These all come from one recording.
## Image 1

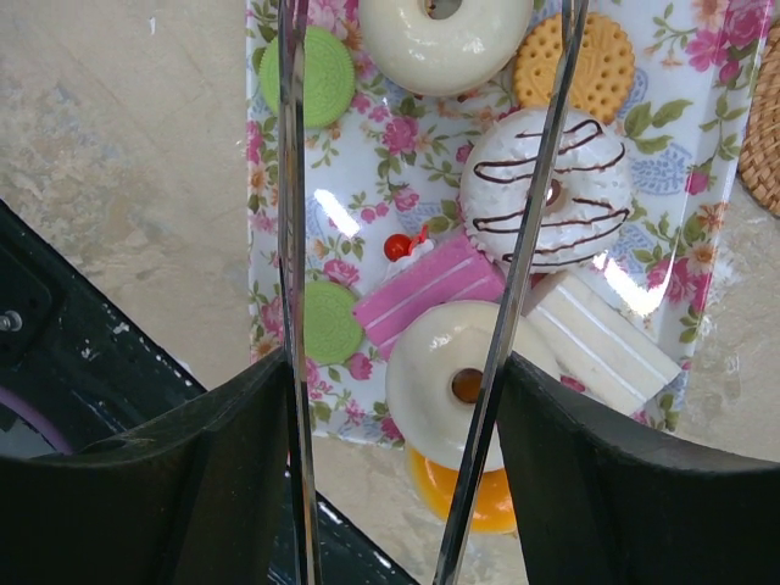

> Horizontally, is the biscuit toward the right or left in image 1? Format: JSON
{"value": "right"}
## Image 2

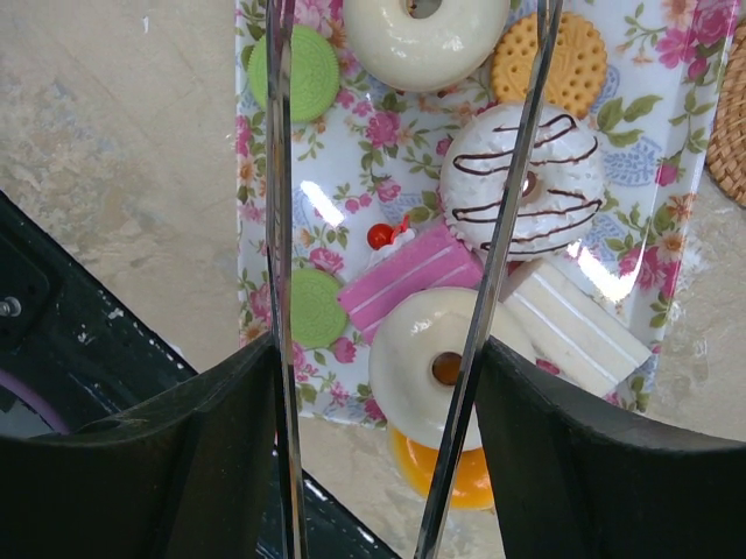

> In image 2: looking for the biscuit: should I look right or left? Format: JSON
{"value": "right"}
